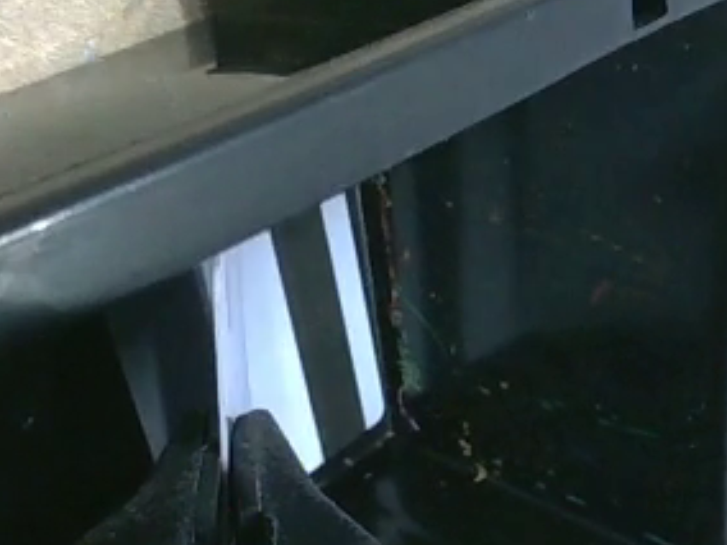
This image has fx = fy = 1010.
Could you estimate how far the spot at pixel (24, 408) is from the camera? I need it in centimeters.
Around 15.4cm

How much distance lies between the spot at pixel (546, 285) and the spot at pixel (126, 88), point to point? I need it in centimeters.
Around 8.3cm

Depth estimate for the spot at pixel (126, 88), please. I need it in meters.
Around 0.131m

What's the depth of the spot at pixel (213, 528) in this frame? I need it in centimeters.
Around 10.0cm

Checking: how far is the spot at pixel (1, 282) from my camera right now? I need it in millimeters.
Around 70mm

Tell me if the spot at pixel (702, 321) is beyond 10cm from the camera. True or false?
True

